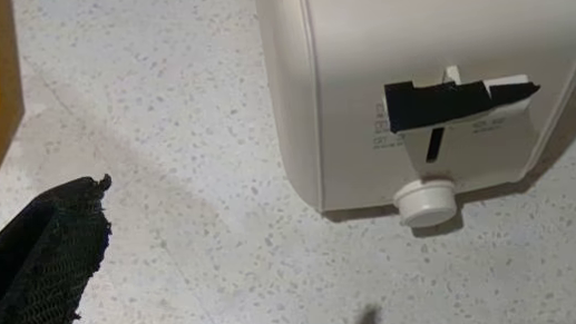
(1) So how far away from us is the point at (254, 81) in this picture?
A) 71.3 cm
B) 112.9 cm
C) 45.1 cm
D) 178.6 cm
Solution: C
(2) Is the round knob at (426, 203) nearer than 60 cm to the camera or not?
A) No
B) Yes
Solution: B
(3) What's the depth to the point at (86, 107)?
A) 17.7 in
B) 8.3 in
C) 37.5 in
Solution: A
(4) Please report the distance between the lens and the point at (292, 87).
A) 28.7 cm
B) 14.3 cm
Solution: A
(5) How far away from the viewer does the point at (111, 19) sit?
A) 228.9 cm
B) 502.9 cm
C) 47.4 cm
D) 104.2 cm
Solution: C
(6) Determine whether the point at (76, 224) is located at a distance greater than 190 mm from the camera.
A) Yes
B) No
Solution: B
